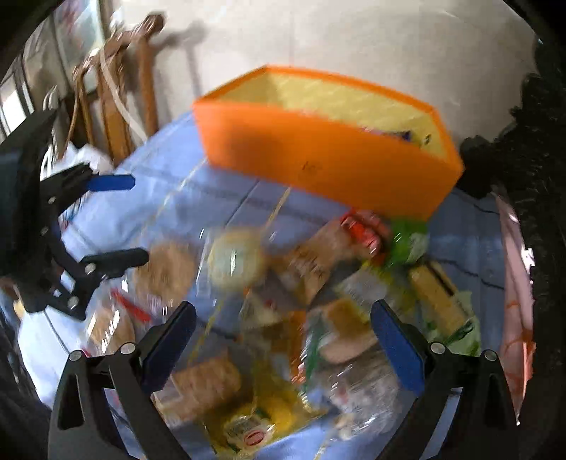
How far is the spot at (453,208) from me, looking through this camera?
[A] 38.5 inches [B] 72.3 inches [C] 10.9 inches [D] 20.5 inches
C
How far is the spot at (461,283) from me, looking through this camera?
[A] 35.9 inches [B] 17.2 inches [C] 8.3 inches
C
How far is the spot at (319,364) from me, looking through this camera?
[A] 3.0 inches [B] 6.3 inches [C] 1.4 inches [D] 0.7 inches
B
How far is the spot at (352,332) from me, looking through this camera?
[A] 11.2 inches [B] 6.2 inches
B
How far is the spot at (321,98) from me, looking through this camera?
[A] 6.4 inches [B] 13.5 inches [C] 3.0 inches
B
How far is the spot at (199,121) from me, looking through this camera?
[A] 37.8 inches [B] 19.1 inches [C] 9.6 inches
C
